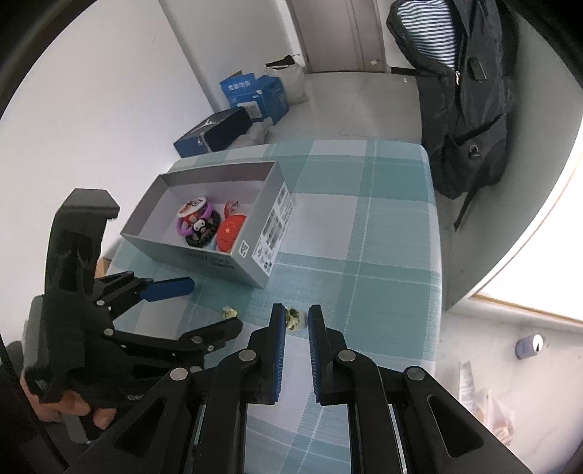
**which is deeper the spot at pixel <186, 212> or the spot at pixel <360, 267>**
the spot at pixel <186, 212>

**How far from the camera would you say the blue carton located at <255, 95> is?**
106.3 centimeters

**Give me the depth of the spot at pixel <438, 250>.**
16.7 centimeters

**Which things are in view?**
A black gripper, a striped surface, a grey box holding small colourful items, blue boxes, a dark backpack and part of a person's hand are in view.

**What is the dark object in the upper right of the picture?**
A backpack.

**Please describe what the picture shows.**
A black robotic gripper is positioned over a table with a blue-green striped surface, on which a grey box of small colourful items stands, while a dark backpack and other belongings are visible in the background.

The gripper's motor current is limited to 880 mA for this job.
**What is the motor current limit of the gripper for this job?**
The motor current limit is 880 mA.

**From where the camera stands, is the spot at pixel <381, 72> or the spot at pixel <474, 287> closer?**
the spot at pixel <474, 287>

